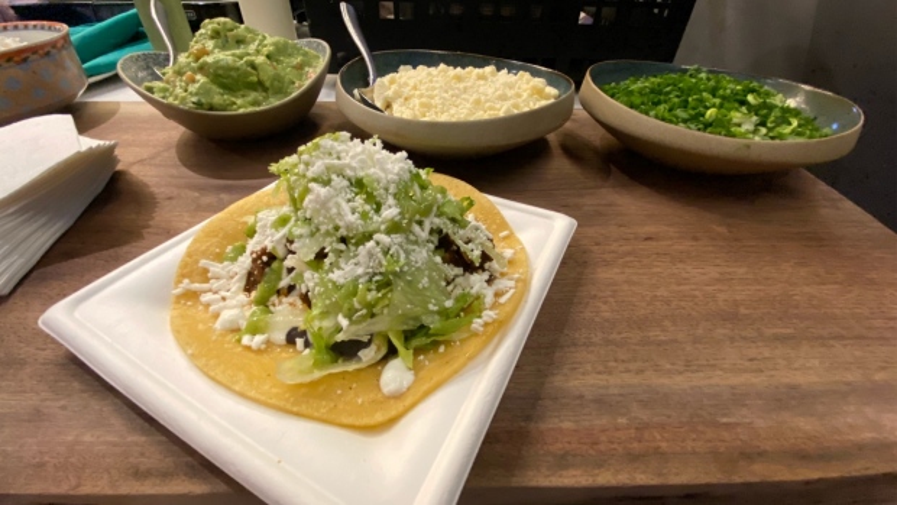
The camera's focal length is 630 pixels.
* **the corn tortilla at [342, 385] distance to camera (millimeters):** 268
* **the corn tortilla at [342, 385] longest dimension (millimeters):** 145
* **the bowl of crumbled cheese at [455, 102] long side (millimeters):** 162
